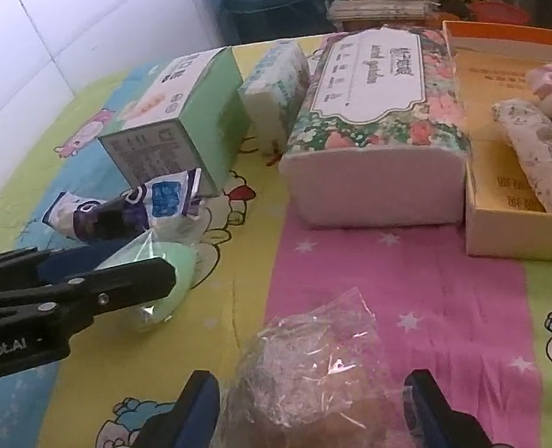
depth reading for point x=453, y=196 (mm) ... 172
camera-to-point x=7, y=352 distance (mm) ... 104
closer to viewer point x=205, y=280 vs point x=267, y=161 ... point x=205, y=280
closest to lens, point x=389, y=258 or point x=409, y=412 ... point x=409, y=412
